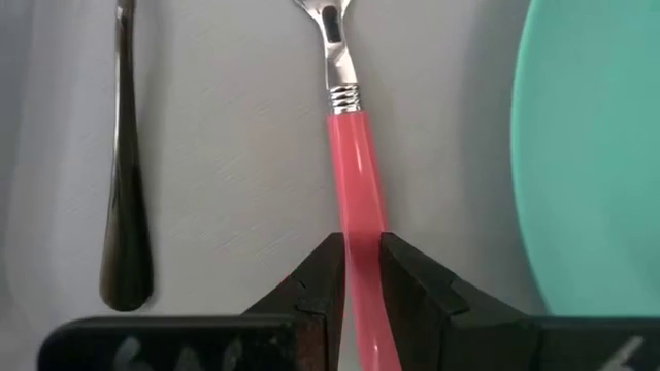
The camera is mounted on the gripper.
Suppose the frame gets spun around a half turn. Would the fork near x=354, y=176 then be to the left or right of the spoon near x=125, y=164?
Answer: Left
If a wiper moved rightward across the whole photo, which would it pass later, the fork near x=354, y=176 or the spoon near x=125, y=164?
Answer: The fork
